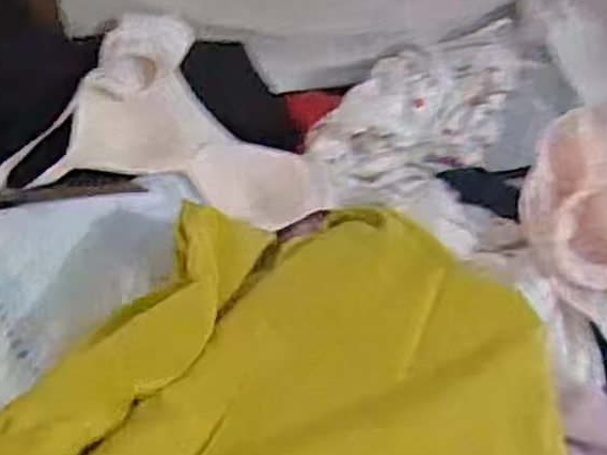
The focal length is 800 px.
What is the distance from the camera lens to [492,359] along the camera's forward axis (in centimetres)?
68.5

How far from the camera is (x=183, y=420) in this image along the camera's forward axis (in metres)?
0.555

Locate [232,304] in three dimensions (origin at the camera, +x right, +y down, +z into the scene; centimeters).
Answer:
(-6.0, 6.5, 66.6)

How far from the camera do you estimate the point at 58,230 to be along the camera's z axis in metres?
0.698

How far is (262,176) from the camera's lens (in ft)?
2.695

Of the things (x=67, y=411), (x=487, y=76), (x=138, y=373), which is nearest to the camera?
(x=67, y=411)

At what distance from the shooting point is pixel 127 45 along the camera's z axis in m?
0.779

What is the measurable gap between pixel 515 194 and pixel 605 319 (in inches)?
5.76

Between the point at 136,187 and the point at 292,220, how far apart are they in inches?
6.24

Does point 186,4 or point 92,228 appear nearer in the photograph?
point 92,228

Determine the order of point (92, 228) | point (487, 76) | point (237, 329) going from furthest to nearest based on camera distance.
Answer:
point (487, 76) > point (92, 228) > point (237, 329)

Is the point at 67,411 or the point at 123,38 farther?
the point at 123,38

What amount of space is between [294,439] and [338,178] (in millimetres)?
360

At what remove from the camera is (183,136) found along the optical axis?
0.821m

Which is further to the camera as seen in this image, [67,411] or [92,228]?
[92,228]

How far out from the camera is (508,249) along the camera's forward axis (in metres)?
0.818

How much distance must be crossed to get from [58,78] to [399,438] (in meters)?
0.472

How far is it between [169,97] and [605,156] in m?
0.433

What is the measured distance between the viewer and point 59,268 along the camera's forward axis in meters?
0.695

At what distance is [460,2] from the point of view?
104.6 centimetres

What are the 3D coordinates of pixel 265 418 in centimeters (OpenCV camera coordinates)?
(-2.8, 14.0, 58.5)

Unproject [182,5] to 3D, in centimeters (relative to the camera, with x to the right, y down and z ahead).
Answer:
(-12.7, -22.9, 83.3)

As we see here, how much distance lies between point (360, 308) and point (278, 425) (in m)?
0.150
